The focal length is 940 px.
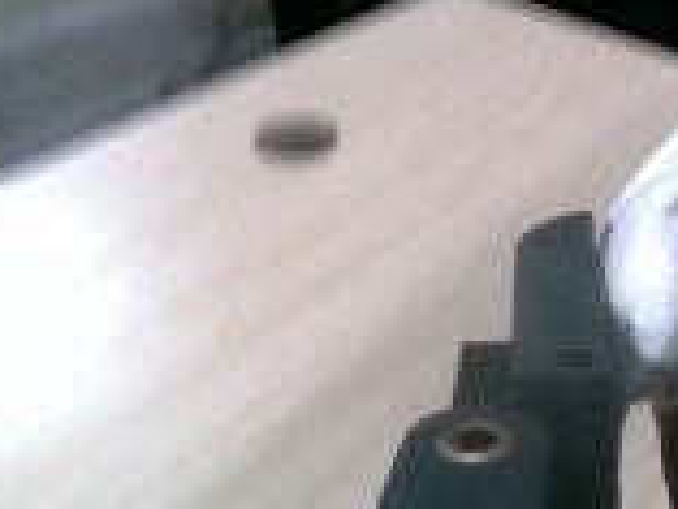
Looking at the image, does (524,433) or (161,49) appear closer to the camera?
(524,433)

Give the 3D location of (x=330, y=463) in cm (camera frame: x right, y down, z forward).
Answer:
(-0.2, 8.1, 37.5)

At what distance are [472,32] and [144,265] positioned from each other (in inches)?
12.43

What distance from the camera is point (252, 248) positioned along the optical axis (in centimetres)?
48.7

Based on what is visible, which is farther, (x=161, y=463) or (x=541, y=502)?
(x=161, y=463)

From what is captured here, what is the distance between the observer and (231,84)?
24.44 inches

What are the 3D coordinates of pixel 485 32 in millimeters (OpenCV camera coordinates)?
(107, -162, 673)

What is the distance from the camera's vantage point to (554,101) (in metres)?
0.59

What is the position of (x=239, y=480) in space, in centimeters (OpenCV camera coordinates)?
(-3.5, 8.6, 37.3)

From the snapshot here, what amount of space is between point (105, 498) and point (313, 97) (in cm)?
30.7

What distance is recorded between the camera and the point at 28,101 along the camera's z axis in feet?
6.20

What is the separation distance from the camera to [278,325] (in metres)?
0.44

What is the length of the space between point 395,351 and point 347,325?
2.8 cm

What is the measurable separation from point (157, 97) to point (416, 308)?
1.69 m

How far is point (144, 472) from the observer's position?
15.02 inches

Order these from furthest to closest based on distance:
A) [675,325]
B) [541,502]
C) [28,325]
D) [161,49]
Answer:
[161,49], [28,325], [675,325], [541,502]

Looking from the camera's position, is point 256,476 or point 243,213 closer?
point 256,476

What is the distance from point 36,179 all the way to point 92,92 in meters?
1.50

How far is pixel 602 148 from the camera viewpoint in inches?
21.44

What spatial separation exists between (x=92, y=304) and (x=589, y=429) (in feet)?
1.34

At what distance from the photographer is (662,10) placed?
118.2 cm

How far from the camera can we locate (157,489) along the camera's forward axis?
0.37 meters

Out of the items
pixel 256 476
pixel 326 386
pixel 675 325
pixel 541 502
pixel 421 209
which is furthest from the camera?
pixel 421 209
